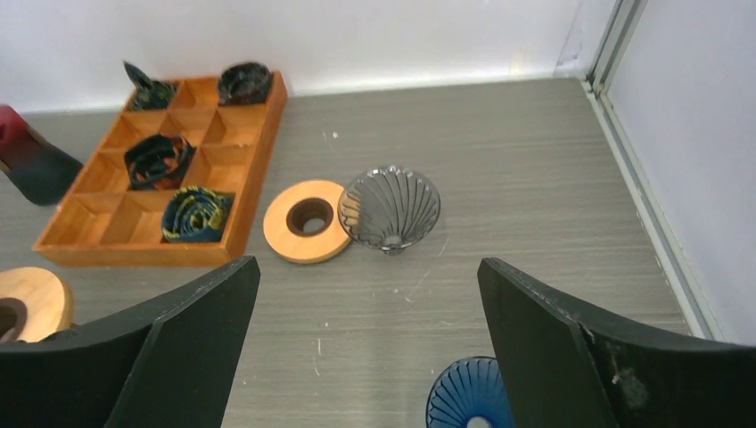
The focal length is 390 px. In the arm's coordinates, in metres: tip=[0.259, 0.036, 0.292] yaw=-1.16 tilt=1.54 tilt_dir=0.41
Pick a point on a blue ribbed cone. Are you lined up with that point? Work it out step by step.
Blue ribbed cone: pixel (468, 394)
Spot straight below the gripper: (407, 415)
Offset right in the picture: about 0.056 m
Offset up in the picture: about 0.006 m
Picture right, in the arm's axes = (cos(yaw), sin(yaw)) = (cos(-1.16), sin(-1.16)) = (0.399, -0.917)
Picture up, in the arm's axes = (-sin(yaw), cos(yaw)) = (0.917, 0.399)
Move = offset right * picture right + offset up * picture up = 0.056 * (0.399, -0.917) + 0.006 * (0.917, 0.399) = (0.028, -0.049) m
New position = tip + move = (0.259, 0.036) + (0.028, -0.049) = (0.287, -0.013) m
Distance to move = sqrt(0.028^2 + (-0.049)^2) = 0.056 m
Lined up (within 0.02 m)? 0.056 >= 0.02, so no
